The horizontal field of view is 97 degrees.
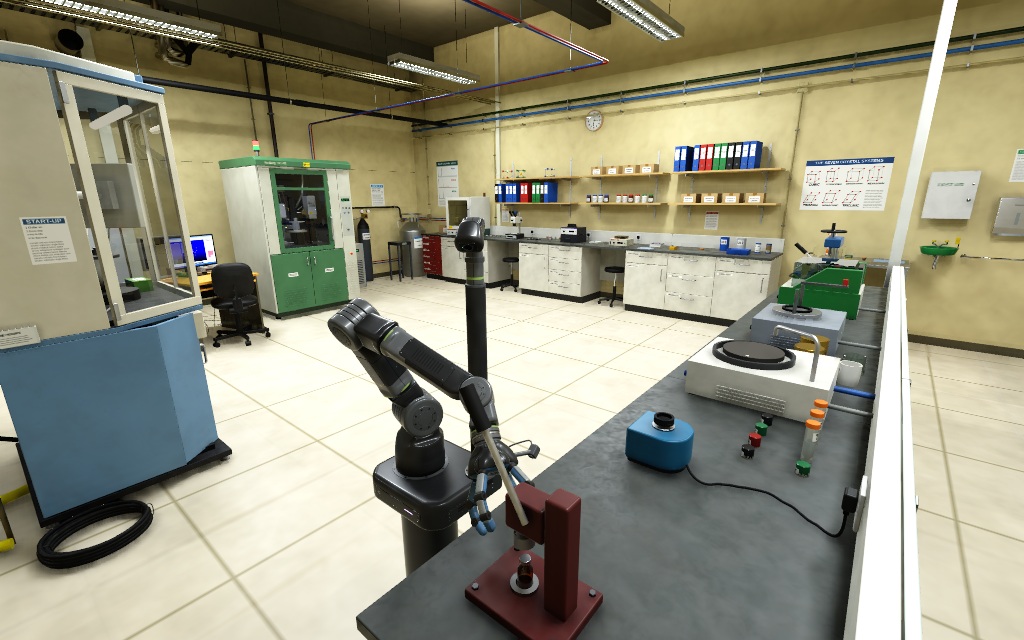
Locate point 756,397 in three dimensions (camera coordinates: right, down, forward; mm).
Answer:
(807, 256, 1499)

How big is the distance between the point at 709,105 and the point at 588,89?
1856 mm

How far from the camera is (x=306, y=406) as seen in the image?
11.844ft

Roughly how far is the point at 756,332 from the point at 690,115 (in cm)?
490.2

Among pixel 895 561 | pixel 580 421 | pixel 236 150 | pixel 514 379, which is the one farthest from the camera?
pixel 236 150

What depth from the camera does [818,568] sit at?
34.58 inches

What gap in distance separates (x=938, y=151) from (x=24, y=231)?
713.7cm

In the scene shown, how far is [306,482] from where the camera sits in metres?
2.645

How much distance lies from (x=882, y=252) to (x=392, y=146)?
323.32 inches

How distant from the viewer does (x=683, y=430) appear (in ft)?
3.928

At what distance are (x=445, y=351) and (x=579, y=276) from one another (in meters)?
2.813

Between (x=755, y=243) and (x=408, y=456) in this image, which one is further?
(x=755, y=243)

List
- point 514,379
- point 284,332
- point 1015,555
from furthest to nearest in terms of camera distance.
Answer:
point 284,332, point 514,379, point 1015,555

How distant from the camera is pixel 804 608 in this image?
0.794 m

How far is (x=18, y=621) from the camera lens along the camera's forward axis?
1.785m

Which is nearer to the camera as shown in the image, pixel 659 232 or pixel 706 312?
pixel 706 312

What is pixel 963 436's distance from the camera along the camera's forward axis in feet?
10.149

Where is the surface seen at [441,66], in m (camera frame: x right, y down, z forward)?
(-0.984, -3.538, 6.339)

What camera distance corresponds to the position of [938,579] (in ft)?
6.393

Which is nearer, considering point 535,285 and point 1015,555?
point 1015,555

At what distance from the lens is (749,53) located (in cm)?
547.5

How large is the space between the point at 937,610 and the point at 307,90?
30.713 ft

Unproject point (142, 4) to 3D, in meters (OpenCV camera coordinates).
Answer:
(-4.851, -4.142, 5.962)
